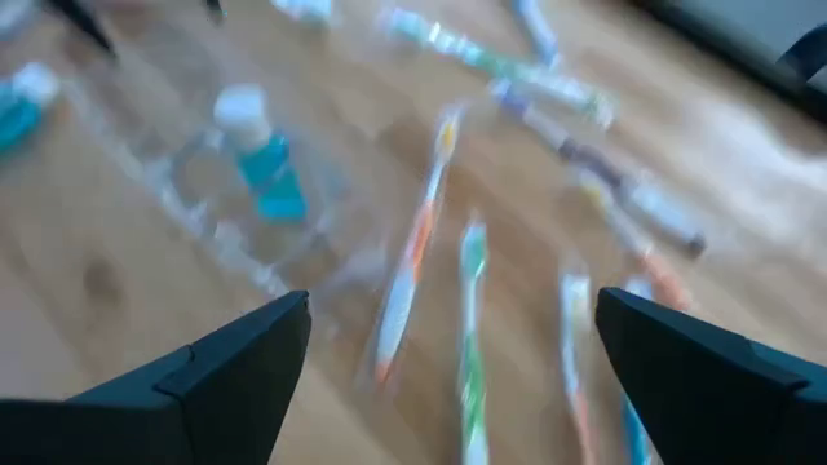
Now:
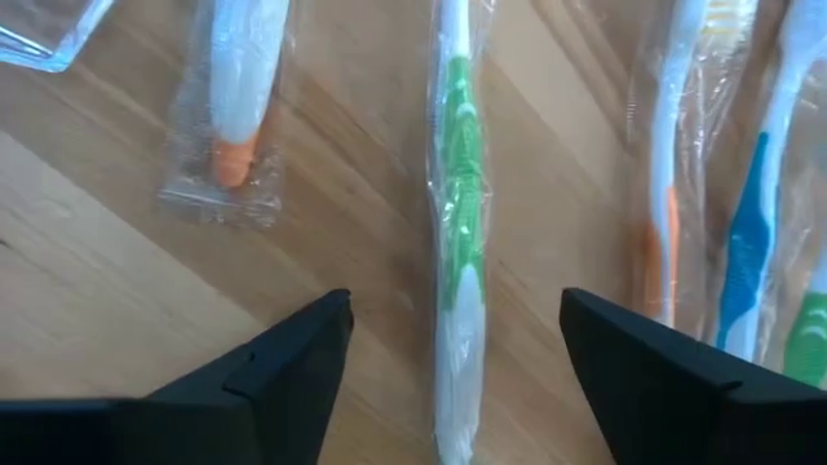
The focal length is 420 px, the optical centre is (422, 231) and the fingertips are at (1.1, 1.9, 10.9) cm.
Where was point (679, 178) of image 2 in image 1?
[580, 382]
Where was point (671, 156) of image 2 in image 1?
[574, 369]
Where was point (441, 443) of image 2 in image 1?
out of view
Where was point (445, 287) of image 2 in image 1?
[466, 435]
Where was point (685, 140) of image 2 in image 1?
[577, 361]
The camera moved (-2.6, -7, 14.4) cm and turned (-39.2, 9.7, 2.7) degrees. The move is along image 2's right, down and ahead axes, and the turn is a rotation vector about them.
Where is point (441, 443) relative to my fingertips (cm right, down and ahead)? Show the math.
Match in image 1: out of view, so can't triangulate
Depth ≈ 10.0 cm
Right of the camera = (x - centre x) * depth / focal length = (441 - 422) * 10.0 / 420 = 0.5 cm
Down from the camera = (y - centre y) * depth / focal length = (443 - 231) * 10.0 / 420 = 5.0 cm
From the fingertips = (right, down, depth) - fingertips = (0.5, 5.0, 10.0) - (1.1, 1.9, 10.9) = (-0.6, 3.1, -0.9) cm
Would closing now pinch that exact spot? no
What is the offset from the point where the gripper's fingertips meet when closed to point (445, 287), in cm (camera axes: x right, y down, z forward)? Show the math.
Match in image 1: (466, 435)
Lens distortion: small
Without the rotation = (466, 435) rotated by (39.2, -9.7, -2.7) degrees = (393, 131)
Shift in y = 131 - 287 = -156 px
Pixels from centre = 131 - 231 = -100 px
Depth = (focal length * move down - pixels from centre * move ahead) / shift = (420 * (-7) - (-100) * 14.4) / (-156) = (-2940 - (-1440)) / (-156) = -1500 / (-156) = 9.6 cm
Right of the camera = (x - centre x) * depth / focal length = (445 - 422) * 9.6 / 420 = 0.5 cm
Down from the camera = (y - centre y) * depth / focal length = (287 - 231) * 9.6 / 420 = 1.3 cm
From the fingertips = (right, down, depth) - fingertips = (0.5, 1.3, 9.6) - (1.1, 1.9, 10.9) = (-0.6, -0.6, -1.3) cm
Would closing now pinch that exact spot? yes
